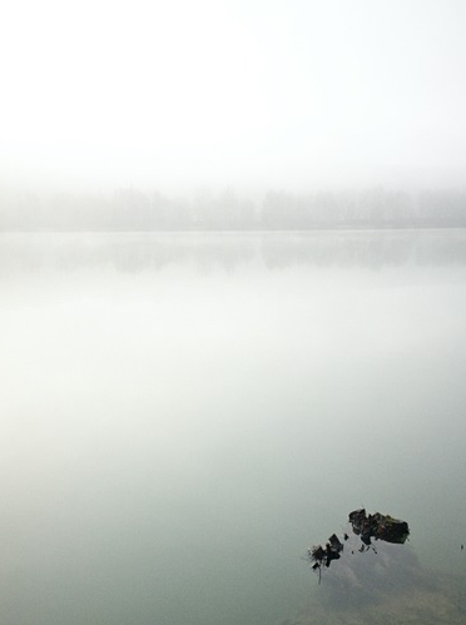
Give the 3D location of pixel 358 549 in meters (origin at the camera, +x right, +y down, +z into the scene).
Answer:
(1.76, 3.32, 7.61)

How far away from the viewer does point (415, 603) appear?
6417mm

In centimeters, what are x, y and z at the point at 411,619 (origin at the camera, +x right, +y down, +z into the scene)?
(201, 347, 613)

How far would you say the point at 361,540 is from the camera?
7826 millimetres

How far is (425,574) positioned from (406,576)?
0.83 ft

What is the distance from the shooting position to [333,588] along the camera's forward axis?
6.79 metres

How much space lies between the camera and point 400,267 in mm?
61061

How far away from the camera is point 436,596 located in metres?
6.51

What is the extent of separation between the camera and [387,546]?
25.0ft

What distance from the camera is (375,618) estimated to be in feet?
20.3

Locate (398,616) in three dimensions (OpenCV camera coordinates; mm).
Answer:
(1890, 3475, 6183)

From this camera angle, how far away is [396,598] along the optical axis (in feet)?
21.4

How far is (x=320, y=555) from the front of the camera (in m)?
7.37
